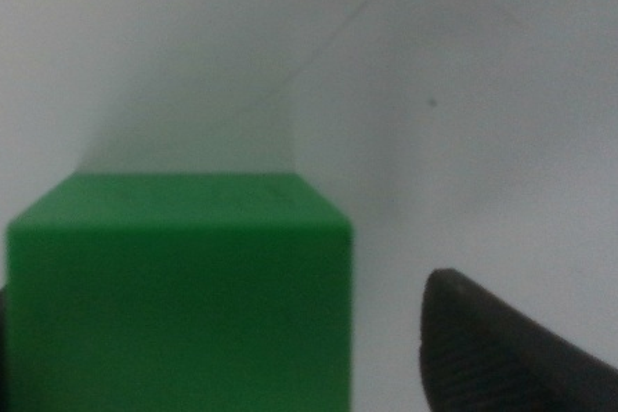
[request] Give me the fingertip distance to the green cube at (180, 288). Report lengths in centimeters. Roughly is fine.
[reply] 3
